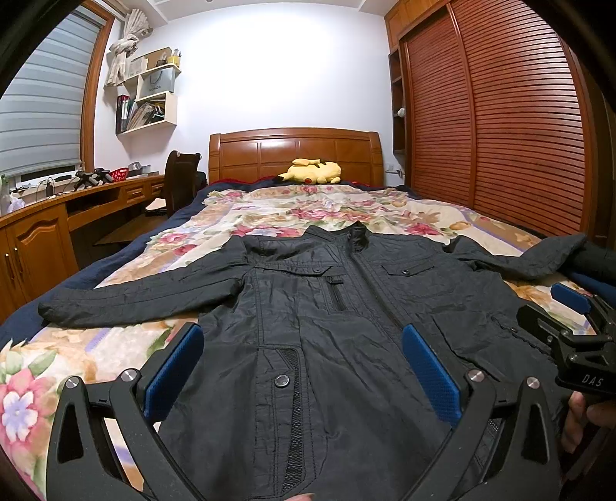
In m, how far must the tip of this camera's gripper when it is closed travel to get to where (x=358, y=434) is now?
0.094

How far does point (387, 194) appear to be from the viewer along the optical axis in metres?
1.433

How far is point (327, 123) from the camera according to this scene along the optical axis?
67.20 inches

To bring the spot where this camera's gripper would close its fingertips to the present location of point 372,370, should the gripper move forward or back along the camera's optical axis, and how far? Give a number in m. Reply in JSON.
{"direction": "forward", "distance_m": 0.063}

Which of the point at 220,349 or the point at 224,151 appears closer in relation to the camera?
the point at 220,349

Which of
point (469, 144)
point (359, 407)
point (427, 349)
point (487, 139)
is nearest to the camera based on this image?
point (427, 349)

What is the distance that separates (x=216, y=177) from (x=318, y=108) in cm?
98.5

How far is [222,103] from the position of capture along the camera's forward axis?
1.550m

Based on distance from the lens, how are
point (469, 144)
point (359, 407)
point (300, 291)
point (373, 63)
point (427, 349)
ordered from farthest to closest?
point (373, 63)
point (469, 144)
point (300, 291)
point (359, 407)
point (427, 349)

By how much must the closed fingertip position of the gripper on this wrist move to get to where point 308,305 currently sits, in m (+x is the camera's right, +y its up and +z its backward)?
(0.008, -0.022, -0.175)

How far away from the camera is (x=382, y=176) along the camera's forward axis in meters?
1.827

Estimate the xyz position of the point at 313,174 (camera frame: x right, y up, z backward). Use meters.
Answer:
(0.075, 0.593, -1.565)

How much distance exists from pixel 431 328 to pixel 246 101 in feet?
6.520

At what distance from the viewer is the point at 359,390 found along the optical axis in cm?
17.3

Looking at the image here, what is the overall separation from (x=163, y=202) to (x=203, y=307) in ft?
4.421

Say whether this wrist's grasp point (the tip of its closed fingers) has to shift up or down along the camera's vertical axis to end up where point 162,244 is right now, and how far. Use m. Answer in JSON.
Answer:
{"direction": "up", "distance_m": 0.085}

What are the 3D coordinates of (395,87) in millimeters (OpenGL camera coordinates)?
(788, 1480, -1533)

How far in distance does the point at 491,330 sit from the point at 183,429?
1.107ft

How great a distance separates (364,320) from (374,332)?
0.089 ft

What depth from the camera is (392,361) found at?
0.203m

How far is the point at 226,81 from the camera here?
4.836 feet

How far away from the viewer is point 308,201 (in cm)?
117.5

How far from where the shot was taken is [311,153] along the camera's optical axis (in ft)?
5.631

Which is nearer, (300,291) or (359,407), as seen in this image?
(359,407)

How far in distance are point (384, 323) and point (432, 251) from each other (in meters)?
0.302

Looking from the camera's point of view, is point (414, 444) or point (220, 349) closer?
point (414, 444)

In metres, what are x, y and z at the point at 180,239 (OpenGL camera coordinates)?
(-0.368, 0.067, -0.658)
